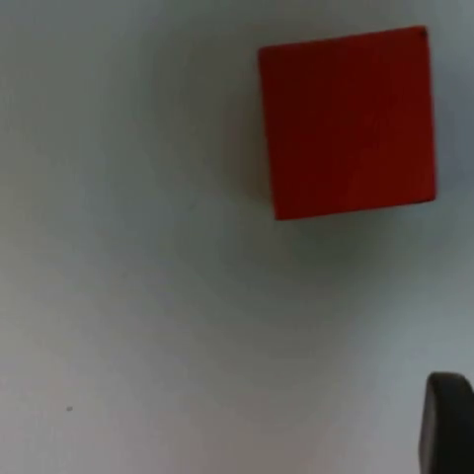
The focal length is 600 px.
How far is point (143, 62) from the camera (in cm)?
22.5
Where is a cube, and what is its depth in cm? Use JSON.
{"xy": [348, 120], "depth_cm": 17.8}
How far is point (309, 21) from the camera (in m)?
0.223
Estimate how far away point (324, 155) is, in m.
0.179
